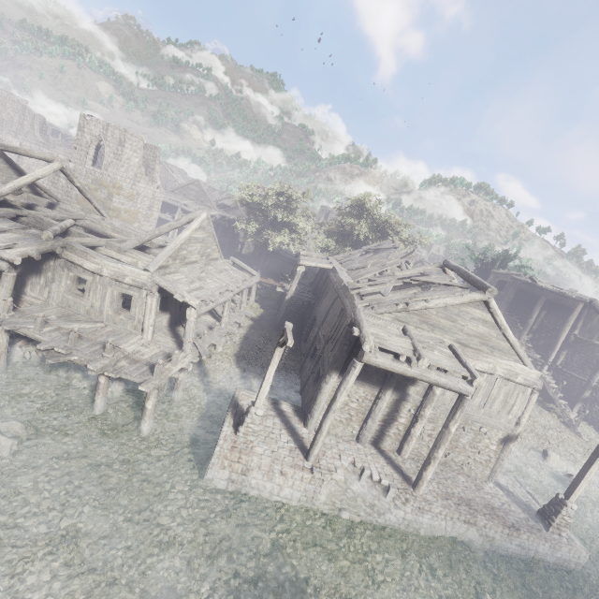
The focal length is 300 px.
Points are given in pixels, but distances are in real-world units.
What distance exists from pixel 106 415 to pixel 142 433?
5.88 feet

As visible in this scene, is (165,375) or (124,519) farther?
(165,375)

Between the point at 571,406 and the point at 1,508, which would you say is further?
the point at 571,406

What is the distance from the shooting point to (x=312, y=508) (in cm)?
1126

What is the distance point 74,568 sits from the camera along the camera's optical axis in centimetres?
758

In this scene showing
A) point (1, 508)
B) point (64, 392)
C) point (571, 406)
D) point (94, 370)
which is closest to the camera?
point (1, 508)

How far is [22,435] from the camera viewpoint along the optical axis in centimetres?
1041

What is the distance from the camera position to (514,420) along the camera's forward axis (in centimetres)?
1423

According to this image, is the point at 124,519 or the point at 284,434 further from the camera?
the point at 284,434

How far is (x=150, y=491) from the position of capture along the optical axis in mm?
10023

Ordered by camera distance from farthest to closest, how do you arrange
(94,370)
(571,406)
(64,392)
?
(571,406) > (64,392) > (94,370)

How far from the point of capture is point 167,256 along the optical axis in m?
14.3

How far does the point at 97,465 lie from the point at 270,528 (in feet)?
20.6

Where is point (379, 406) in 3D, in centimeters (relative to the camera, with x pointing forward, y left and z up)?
(1334, -356, -477)

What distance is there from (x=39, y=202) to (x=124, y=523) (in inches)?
855

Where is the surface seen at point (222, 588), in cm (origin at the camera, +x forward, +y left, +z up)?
(812, 209, -783)

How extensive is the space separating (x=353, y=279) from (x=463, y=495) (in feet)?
40.2

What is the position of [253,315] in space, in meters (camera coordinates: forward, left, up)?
(23.03, 3.56, -1.26)

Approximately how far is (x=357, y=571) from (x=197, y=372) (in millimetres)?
11275

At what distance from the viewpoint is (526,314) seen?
27141mm

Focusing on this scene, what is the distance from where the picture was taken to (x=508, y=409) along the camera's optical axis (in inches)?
552

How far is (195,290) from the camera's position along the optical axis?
1476cm

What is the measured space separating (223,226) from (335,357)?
34937 millimetres
